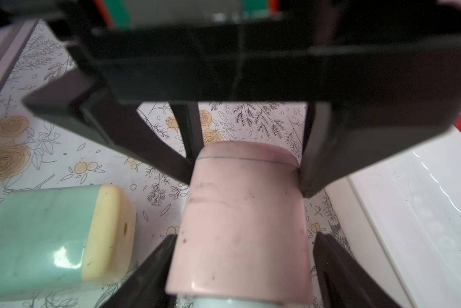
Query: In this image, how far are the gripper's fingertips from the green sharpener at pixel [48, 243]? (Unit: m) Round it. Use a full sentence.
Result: Distance from the claw tips to the green sharpener at pixel [48, 243] is estimated at 0.11 m.
